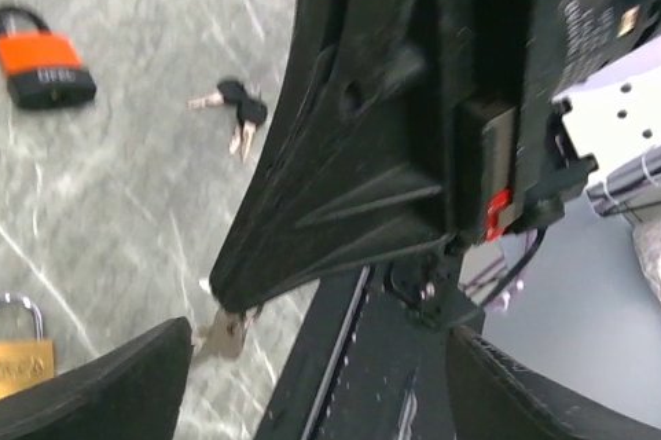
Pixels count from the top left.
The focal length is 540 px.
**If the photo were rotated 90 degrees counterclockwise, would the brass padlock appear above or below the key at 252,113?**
below

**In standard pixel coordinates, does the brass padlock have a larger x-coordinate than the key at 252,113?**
no

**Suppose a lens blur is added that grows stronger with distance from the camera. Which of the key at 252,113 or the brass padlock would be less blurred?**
the brass padlock

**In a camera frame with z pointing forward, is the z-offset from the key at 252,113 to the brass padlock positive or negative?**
negative

